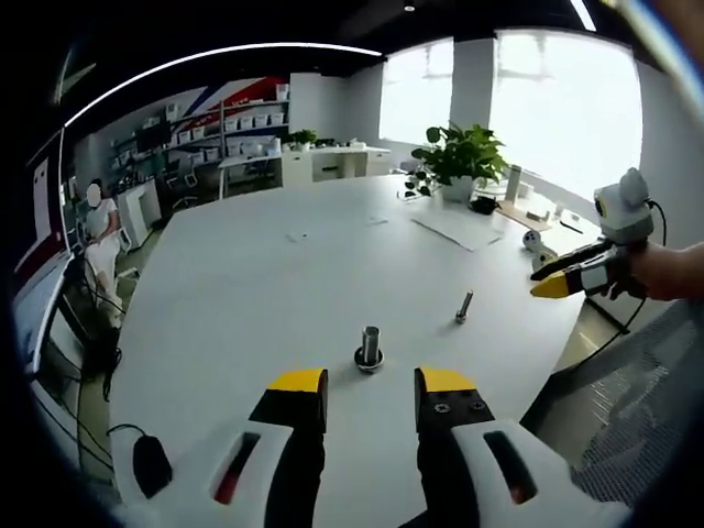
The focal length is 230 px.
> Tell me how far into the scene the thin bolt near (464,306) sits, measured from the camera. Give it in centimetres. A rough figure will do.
33
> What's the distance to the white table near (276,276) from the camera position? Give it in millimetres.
440
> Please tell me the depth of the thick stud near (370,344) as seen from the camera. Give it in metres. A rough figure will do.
0.25
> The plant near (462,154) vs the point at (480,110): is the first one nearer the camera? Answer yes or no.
Yes
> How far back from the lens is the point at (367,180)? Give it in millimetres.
1170
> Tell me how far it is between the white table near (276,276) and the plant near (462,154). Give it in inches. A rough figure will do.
32
